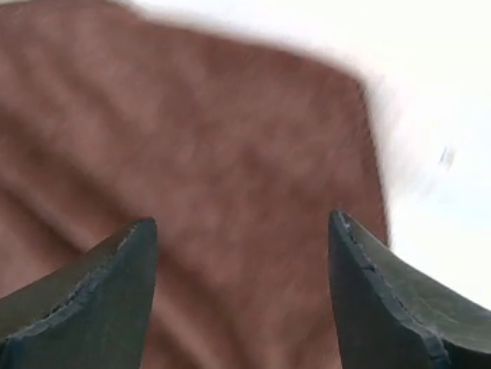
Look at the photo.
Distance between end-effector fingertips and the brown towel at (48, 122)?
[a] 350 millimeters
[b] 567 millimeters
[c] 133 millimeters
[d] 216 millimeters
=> [c]
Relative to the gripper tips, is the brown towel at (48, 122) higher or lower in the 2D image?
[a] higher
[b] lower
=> [a]
